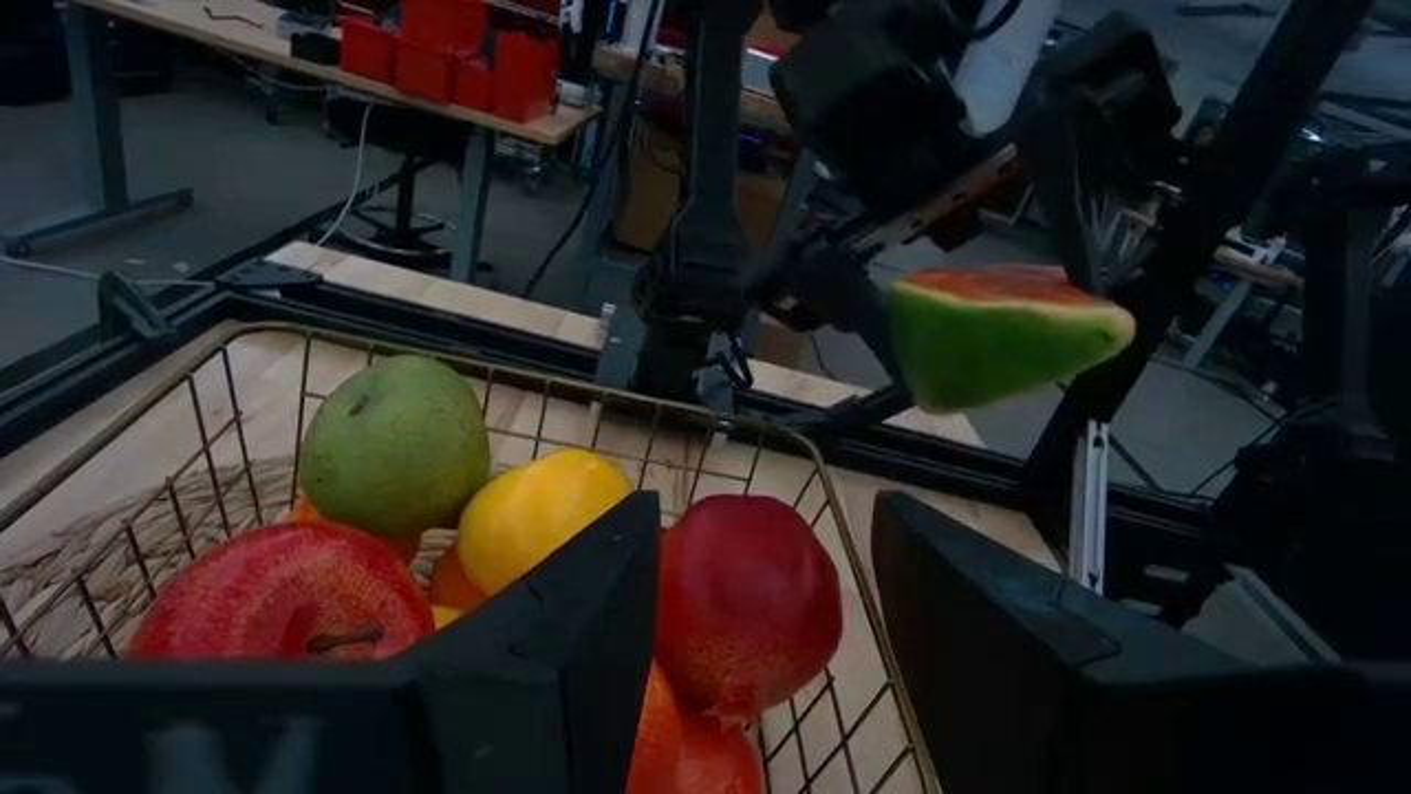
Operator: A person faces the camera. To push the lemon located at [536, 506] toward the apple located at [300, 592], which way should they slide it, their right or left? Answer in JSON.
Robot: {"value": "right"}
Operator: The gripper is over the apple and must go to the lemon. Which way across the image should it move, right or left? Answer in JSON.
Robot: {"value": "right"}
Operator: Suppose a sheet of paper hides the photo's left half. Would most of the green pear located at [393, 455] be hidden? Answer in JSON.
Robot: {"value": "yes"}
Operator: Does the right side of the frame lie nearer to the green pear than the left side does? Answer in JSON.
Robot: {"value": "no"}
